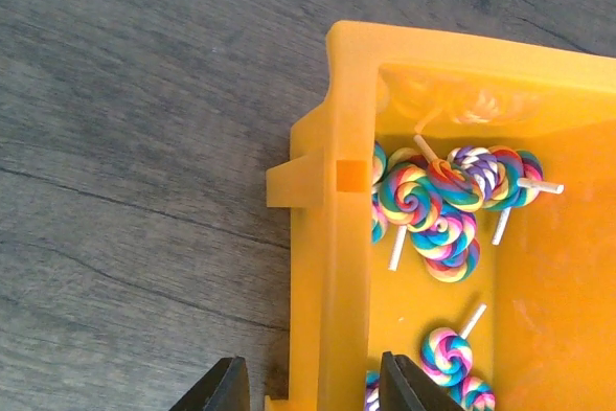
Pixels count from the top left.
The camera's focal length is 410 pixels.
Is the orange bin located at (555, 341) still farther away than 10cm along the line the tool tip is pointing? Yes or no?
no

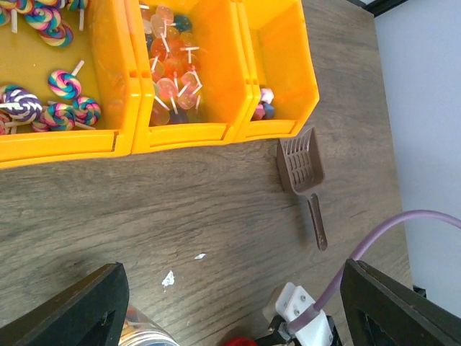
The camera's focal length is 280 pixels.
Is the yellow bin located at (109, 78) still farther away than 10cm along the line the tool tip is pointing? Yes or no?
yes

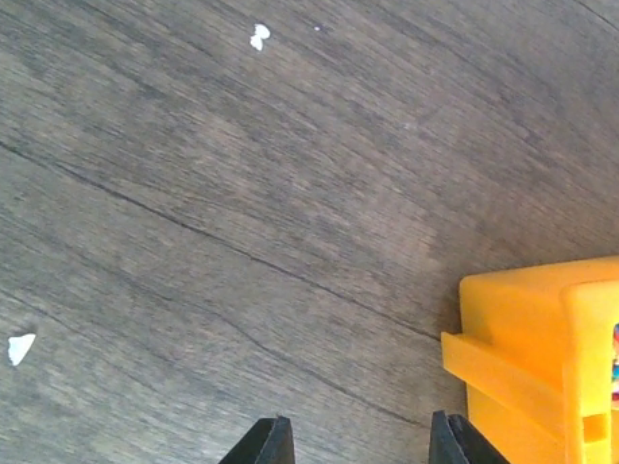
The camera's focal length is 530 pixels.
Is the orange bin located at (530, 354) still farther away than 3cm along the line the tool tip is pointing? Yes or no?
yes

